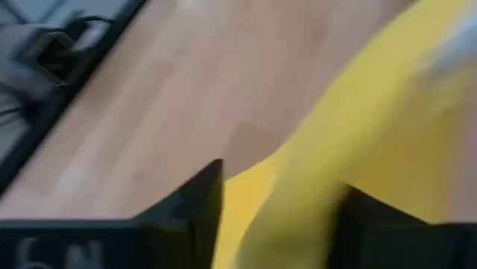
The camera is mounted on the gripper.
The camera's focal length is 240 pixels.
Should the hand be moved left or right to match up with the soft yellow microfiber towel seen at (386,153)?
Right.
How far does the soft yellow microfiber towel lie from the point of view of this shot in mm?
179 millimeters.
